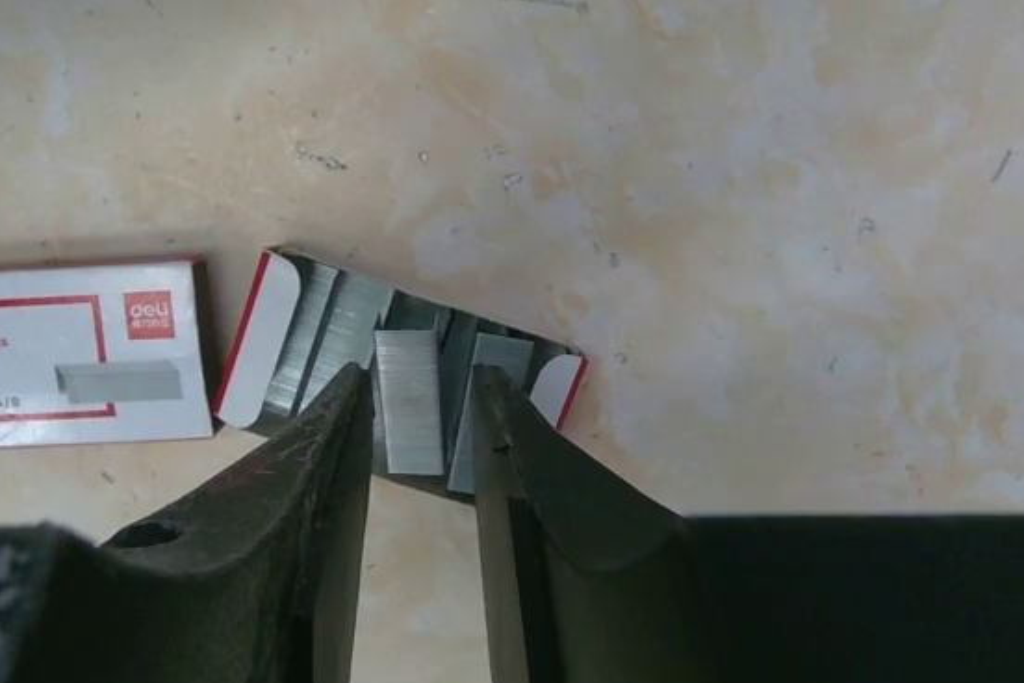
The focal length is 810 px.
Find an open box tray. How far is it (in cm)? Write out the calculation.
Position in the image: (238, 349)
Endpoints: (374, 454), (427, 300)
Size in the image = √((427 - 374)² + (454 - 300)²) = 163 px
Real size ≈ 3.7 cm
Depth = focal length × real size / size in the image = 810 × 3.7 / 163 = 18.4 cm
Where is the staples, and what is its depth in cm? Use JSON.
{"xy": [409, 399], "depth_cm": 17.0}
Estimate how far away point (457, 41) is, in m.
0.166
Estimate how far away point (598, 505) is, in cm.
8.2
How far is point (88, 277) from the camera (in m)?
0.164
